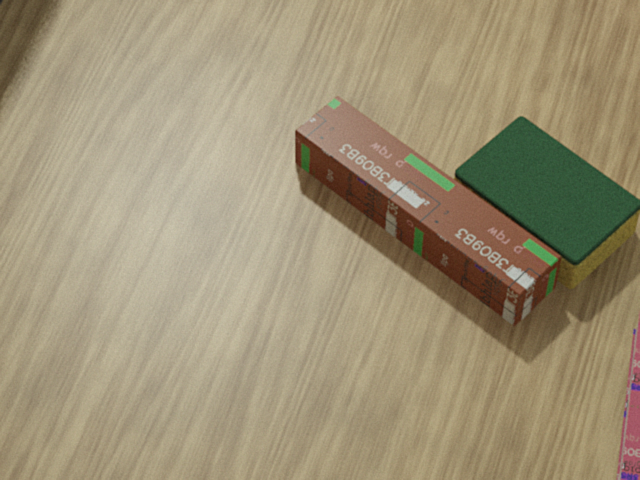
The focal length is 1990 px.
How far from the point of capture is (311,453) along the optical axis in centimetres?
124.8

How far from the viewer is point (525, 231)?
1306 mm

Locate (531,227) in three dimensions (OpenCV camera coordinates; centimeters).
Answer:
(14.0, -0.8, 131.1)

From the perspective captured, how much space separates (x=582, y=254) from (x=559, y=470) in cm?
14.8

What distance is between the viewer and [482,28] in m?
1.460

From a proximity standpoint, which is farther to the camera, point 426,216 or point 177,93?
point 177,93

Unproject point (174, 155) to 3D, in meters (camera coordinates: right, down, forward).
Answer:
(-0.102, -0.059, 1.387)

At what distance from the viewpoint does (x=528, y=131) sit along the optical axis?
1.359 meters

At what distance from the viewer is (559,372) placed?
1.285 meters

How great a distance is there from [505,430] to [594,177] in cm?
19.2

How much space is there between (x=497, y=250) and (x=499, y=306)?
0.037 meters

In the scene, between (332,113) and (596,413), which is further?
(332,113)

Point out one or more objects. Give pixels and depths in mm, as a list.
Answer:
- box [427,210]: 1315 mm

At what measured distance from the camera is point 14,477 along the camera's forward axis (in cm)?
123.6

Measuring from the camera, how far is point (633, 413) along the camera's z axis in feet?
4.029

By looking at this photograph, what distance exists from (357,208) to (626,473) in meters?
0.277

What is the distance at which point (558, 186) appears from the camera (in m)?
1.332

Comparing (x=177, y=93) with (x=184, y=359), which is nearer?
(x=184, y=359)
